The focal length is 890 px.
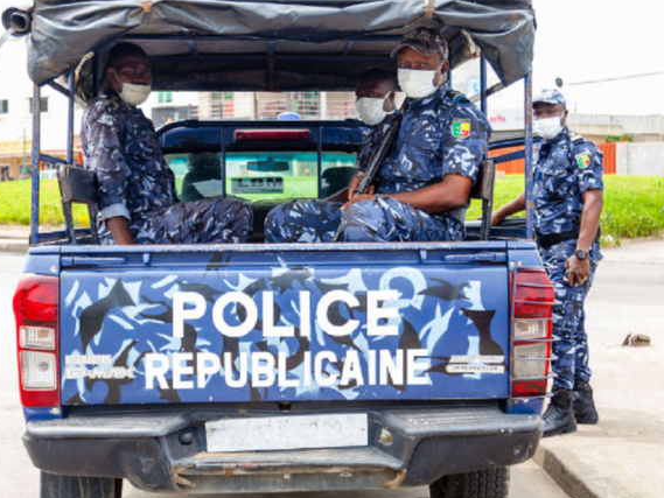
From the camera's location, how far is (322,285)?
10.3 feet

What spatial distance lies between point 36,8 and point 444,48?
194 centimetres

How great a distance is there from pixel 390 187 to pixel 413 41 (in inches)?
28.3

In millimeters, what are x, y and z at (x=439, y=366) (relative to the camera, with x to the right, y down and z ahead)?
(385, 423, 3193)

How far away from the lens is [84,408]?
10.4ft

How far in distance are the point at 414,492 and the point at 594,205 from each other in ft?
6.38

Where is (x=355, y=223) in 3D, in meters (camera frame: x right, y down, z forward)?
(0.10, -0.11, 3.81)

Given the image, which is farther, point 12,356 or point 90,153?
point 12,356

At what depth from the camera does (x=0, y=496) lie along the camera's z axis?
14.5 ft

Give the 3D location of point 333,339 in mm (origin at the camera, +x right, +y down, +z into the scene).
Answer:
(4, 323, 3153)

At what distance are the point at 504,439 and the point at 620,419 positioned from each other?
273cm

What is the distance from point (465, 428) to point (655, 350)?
17.3 ft

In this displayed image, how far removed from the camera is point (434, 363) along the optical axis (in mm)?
3187

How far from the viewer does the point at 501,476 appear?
3.63 meters

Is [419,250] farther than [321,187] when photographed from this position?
No

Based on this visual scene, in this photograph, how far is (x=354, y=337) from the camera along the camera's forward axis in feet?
10.3

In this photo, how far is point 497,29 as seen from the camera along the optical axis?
3.81 metres

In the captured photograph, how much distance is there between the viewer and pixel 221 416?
3.18 meters

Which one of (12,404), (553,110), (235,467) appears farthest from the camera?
(12,404)

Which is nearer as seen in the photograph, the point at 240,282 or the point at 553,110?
the point at 240,282

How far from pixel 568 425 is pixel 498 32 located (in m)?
2.52

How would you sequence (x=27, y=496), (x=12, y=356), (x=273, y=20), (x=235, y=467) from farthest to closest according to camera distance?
1. (x=12, y=356)
2. (x=27, y=496)
3. (x=273, y=20)
4. (x=235, y=467)

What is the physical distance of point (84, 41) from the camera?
369 centimetres
